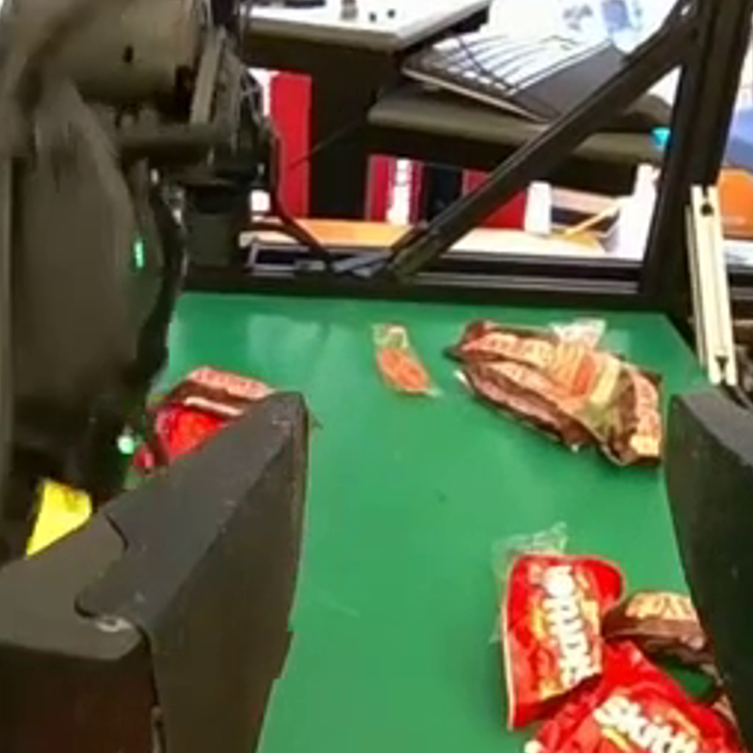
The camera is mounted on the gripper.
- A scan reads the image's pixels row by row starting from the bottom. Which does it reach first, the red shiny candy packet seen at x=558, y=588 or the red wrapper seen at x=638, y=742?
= the red wrapper
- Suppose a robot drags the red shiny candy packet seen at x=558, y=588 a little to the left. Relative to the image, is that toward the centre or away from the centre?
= toward the centre
